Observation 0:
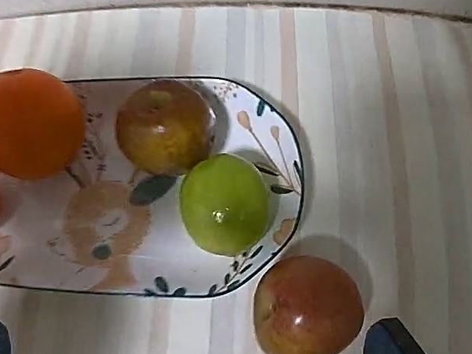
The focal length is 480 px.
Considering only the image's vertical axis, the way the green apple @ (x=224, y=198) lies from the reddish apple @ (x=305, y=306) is up.
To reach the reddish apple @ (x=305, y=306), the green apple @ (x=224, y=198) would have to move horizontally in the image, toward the right.
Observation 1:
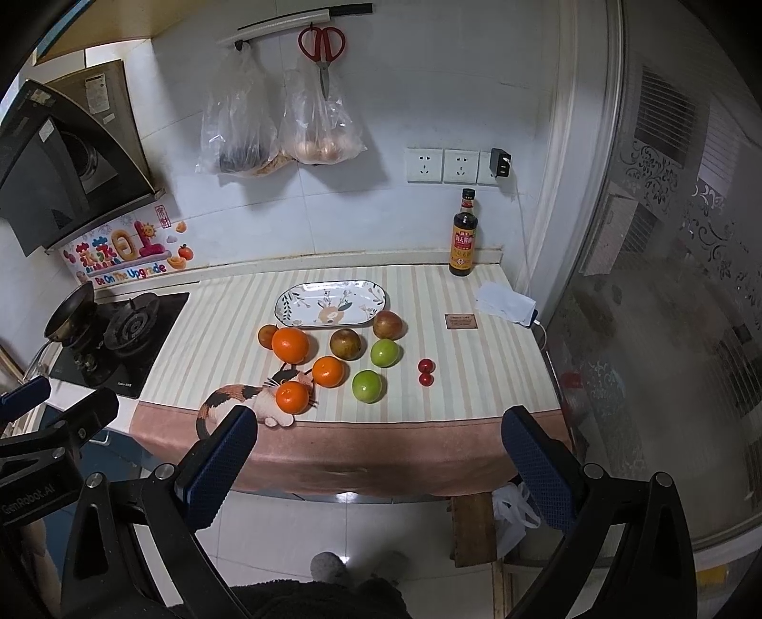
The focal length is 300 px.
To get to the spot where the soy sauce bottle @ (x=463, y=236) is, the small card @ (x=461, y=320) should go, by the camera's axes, 19mm right, 211mm up and 20mm forward.
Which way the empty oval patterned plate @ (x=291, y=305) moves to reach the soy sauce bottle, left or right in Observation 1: right.
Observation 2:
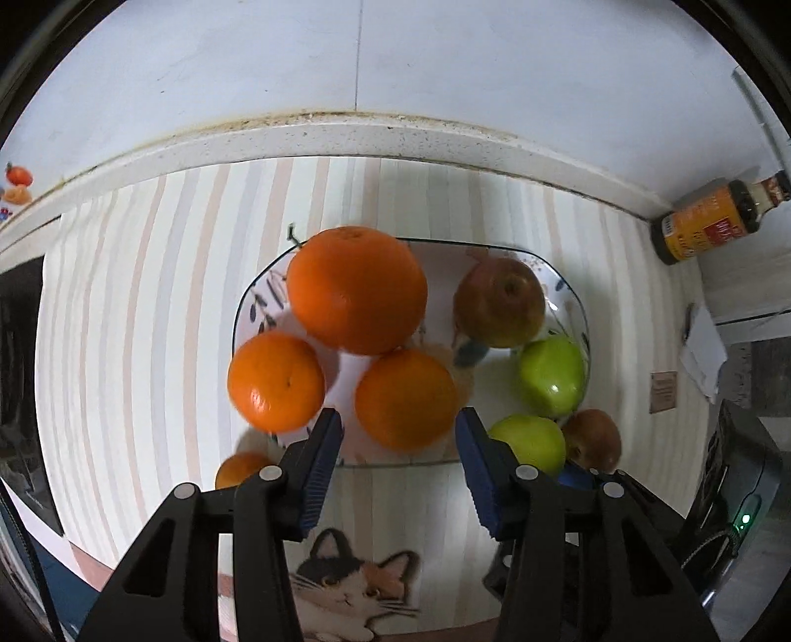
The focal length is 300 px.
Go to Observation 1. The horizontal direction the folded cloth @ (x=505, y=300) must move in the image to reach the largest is left.
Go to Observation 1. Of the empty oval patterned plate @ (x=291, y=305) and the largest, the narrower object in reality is the largest.
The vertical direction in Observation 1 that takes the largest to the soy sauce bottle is up.
